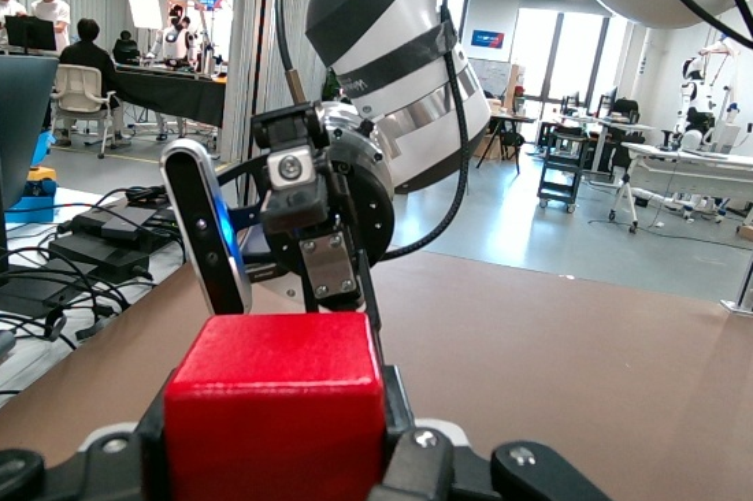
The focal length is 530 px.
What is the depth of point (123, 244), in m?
1.069
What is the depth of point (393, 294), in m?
1.054
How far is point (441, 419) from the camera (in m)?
0.685
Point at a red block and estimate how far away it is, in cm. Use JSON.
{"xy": [274, 399], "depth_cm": 12.6}
